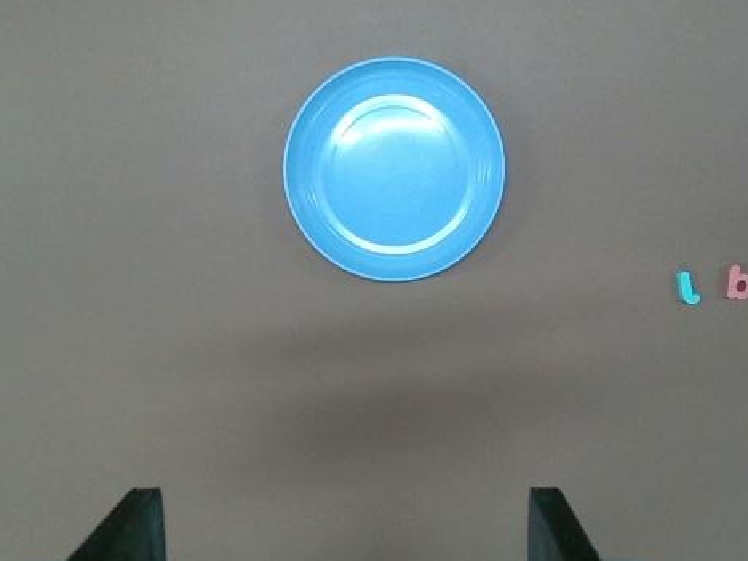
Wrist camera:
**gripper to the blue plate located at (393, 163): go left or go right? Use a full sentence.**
The blue plate located at (393, 163) lies to the gripper's right.

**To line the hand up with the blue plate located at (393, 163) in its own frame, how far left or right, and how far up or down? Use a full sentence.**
In the gripper's own frame, pointing the fingers straight at the blue plate located at (393, 163) calls for a shift of 0.6 inches right and 4.8 inches up.

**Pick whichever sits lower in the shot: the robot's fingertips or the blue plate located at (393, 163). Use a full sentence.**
The robot's fingertips are lower in the shot.

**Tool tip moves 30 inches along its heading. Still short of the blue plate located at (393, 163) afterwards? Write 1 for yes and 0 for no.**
0

